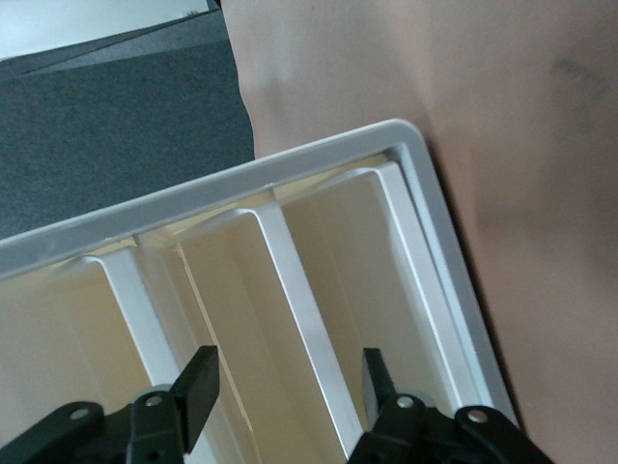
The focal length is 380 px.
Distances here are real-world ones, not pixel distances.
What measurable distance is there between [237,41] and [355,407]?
465 millimetres

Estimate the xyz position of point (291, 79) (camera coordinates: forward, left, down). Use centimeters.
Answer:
(35.1, 2.0, -14.7)

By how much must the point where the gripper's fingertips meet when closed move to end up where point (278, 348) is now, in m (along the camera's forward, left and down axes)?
(0.026, 0.007, -0.005)

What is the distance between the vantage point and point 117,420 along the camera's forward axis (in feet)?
0.363

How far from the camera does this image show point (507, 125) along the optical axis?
0.485 ft

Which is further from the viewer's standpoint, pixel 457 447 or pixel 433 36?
pixel 433 36

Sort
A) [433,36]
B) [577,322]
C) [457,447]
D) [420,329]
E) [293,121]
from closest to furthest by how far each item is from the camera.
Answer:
[457,447]
[577,322]
[433,36]
[420,329]
[293,121]

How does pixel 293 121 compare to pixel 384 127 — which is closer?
pixel 384 127

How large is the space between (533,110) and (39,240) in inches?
7.52

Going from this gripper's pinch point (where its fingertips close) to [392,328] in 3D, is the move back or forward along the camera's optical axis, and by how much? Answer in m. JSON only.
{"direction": "forward", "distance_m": 0.045}

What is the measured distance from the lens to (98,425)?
0.104 metres

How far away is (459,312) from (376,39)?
15.7cm

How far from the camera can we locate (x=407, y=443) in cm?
8.9

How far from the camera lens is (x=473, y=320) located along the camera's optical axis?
0.647 ft

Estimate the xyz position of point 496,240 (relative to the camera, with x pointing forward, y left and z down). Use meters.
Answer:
(0.174, -0.086, 0.002)

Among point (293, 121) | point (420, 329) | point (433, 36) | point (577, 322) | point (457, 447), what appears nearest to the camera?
point (457, 447)

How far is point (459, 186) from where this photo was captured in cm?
18.6

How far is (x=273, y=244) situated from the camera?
173 millimetres

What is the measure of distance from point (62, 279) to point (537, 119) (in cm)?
20.3

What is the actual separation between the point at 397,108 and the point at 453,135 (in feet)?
0.152

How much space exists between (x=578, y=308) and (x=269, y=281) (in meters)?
0.131

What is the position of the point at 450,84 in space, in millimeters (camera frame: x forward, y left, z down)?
(169, -63, -69)

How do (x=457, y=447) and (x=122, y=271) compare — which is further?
(x=122, y=271)

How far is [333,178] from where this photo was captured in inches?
7.42

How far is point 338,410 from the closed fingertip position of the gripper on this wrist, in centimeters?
3.4

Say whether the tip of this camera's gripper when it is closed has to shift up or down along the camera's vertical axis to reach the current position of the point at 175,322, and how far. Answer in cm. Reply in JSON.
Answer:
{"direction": "up", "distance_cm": 2.4}

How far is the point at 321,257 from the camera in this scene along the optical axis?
0.194m
